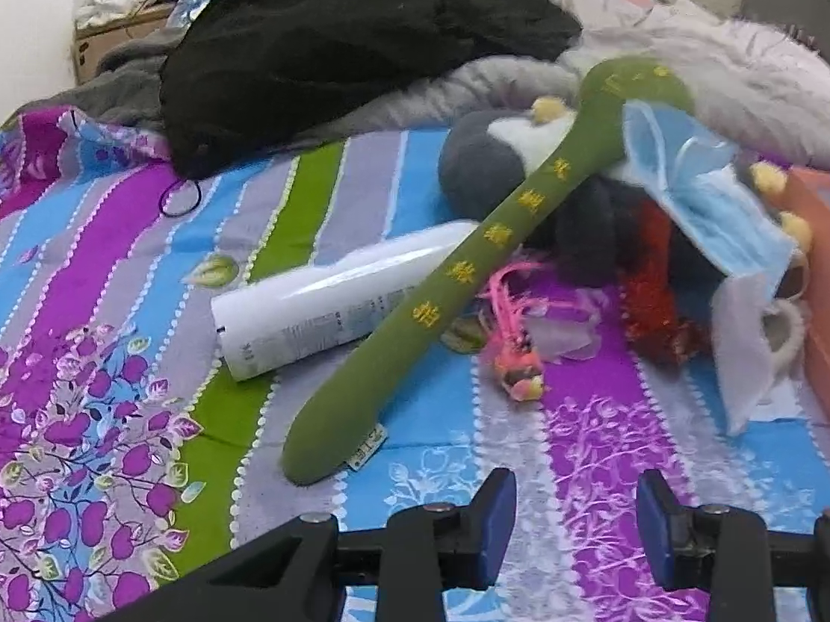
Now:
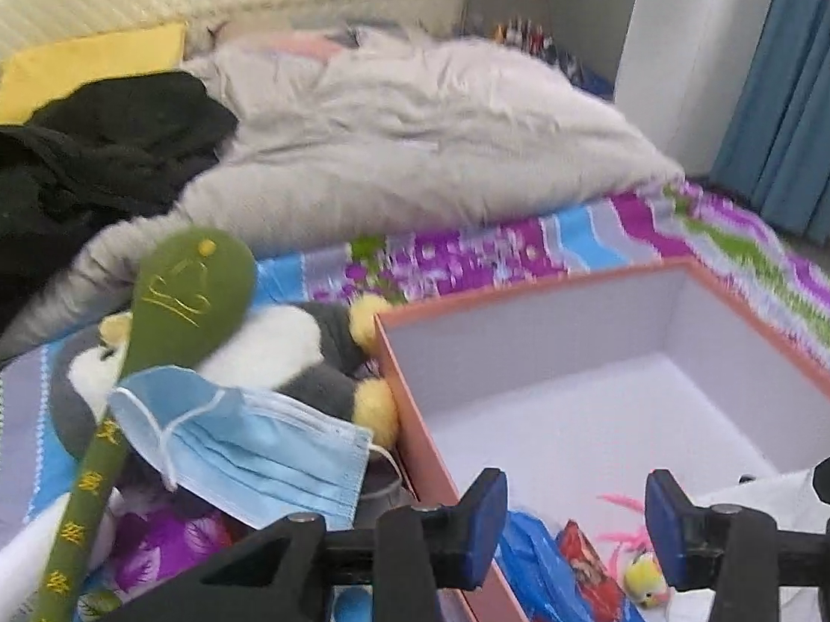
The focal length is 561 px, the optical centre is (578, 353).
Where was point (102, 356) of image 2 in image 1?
[531, 124]
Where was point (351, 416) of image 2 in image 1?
[780, 224]
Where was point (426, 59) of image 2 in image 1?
[734, 30]
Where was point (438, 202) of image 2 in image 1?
[781, 132]
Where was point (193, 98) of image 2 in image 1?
out of view
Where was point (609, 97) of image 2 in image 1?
out of view
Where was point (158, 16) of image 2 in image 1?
out of view
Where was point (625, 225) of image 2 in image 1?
out of view
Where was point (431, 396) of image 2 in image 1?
hidden
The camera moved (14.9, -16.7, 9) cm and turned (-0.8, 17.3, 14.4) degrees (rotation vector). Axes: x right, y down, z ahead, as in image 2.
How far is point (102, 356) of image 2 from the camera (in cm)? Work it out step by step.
Match in image 1: (531, 124)
Lens distortion: too large to triangulate
Depth by eye: about 30.8 cm
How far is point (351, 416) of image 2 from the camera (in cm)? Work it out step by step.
Match in image 1: (780, 224)
Lens distortion: too large to triangulate
Depth by eye: about 34.5 cm
